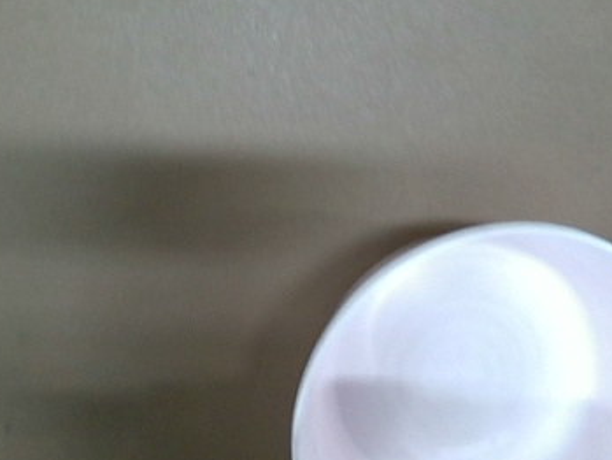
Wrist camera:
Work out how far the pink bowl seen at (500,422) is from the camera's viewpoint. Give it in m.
roughly 0.205 m
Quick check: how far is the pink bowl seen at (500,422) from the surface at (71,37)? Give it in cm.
roughly 16.7 cm
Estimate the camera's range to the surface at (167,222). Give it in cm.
roughly 19.6 cm
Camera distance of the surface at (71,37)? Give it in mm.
roughly 186 mm
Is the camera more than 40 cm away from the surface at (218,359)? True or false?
false
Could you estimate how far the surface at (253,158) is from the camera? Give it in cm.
roughly 19.5 cm
